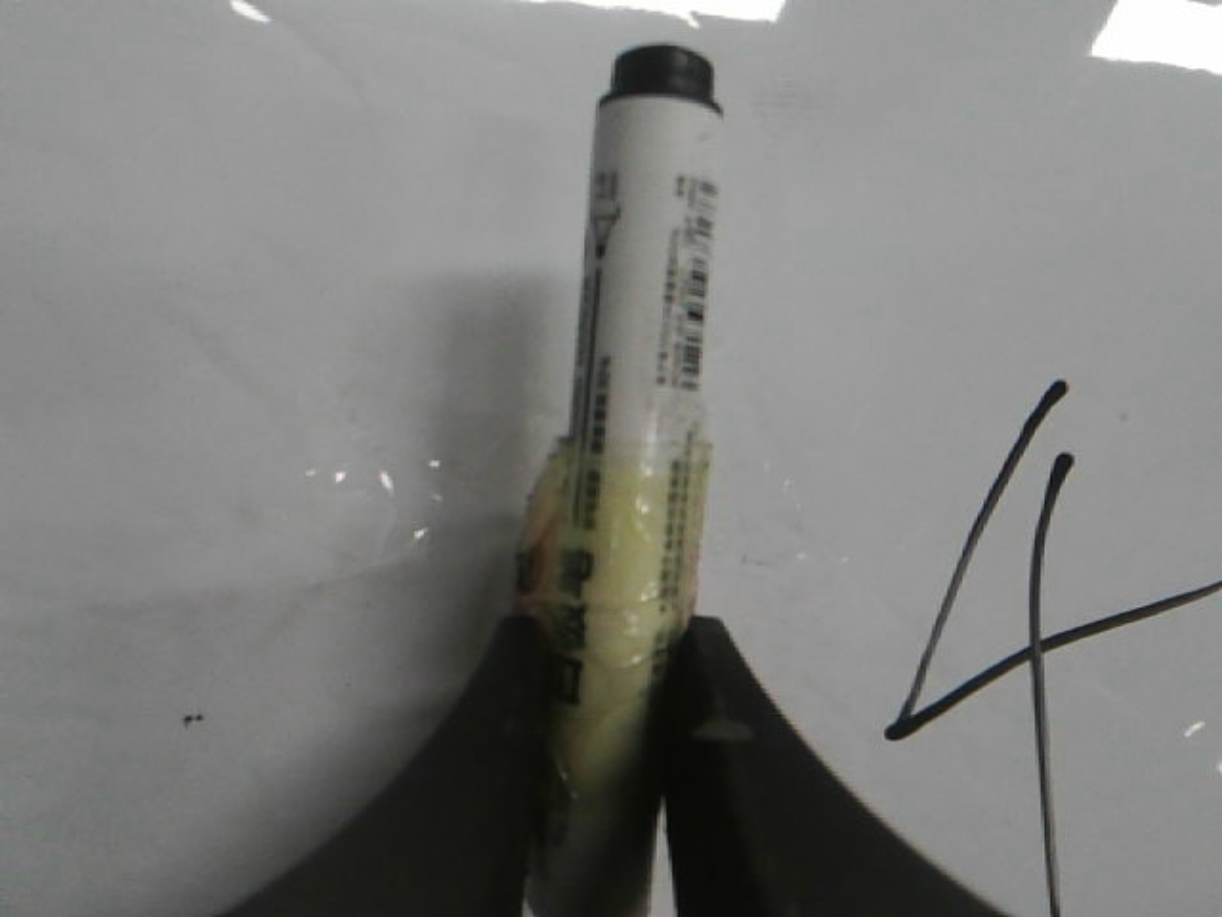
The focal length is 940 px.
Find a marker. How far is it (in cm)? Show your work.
Position in the image: (617, 505)
Endpoints: (542, 474), (704, 491)
Apparent span = sqrt((704 - 542)^2 + (491 - 474)^2) = 163 px
Physical span: about 1.8 cm
Distance from the camera = focal length * physical span / apparent span = 940 * 1.8 / 163 = 10.4 cm
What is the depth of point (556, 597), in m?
0.101
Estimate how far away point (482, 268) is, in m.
0.145
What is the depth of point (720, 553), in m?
0.157
